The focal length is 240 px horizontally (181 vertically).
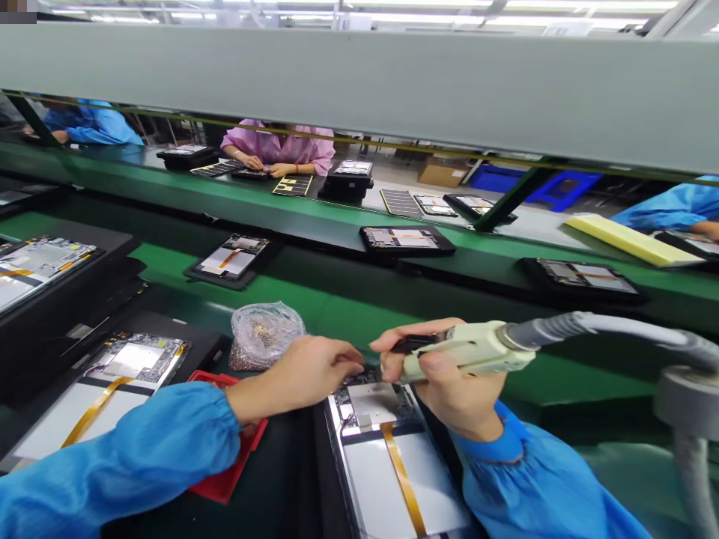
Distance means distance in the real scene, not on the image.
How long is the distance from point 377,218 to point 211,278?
594 millimetres

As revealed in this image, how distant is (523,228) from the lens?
1.052 metres

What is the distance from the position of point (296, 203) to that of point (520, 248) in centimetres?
74.7

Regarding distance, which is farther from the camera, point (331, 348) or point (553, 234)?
point (553, 234)

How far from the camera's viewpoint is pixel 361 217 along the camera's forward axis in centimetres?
84.9

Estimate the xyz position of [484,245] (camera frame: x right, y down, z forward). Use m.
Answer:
(0.368, -0.097, 0.839)

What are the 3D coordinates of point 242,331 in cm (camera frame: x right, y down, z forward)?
(-19.5, 13.9, 36.9)

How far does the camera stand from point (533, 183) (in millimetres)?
799

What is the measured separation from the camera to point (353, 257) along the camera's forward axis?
0.677m

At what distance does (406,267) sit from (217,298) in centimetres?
48.5

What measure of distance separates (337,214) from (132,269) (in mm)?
653

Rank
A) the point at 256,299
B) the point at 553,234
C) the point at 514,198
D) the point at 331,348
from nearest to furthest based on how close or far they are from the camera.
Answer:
1. the point at 331,348
2. the point at 256,299
3. the point at 514,198
4. the point at 553,234

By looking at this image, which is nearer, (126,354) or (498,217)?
(126,354)

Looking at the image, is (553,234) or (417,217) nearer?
(417,217)

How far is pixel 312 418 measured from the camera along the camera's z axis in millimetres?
282

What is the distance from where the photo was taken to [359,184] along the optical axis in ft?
2.886

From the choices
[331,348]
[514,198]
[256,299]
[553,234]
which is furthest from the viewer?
[553,234]

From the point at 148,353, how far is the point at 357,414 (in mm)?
301

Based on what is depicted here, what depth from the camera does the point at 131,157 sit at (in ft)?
3.640

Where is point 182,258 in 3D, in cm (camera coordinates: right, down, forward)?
(-47.2, -4.0, 54.9)

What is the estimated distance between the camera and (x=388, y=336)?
0.730 feet

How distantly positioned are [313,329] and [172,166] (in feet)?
3.899

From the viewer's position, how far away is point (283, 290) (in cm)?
51.6
